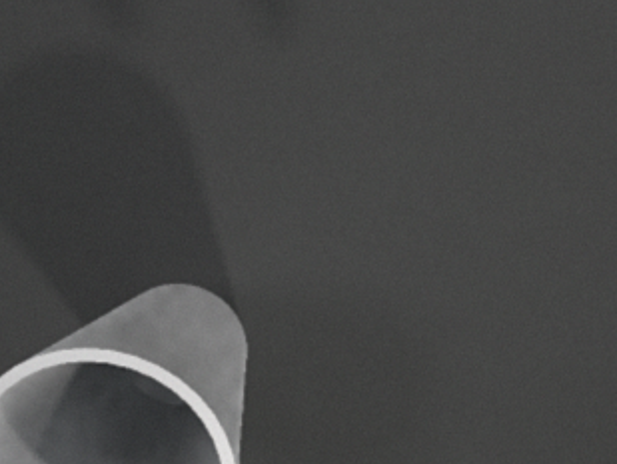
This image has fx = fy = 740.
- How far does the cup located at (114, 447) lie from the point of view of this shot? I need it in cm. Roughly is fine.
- Its depth is about 23 centimeters.
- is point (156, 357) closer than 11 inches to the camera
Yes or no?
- yes
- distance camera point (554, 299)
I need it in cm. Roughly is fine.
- 25 centimeters.
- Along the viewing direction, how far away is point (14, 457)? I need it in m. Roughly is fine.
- 0.20 meters, roughly.
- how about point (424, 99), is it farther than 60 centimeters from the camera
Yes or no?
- no
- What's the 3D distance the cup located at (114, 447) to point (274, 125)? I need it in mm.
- Looks like 115 millimeters.
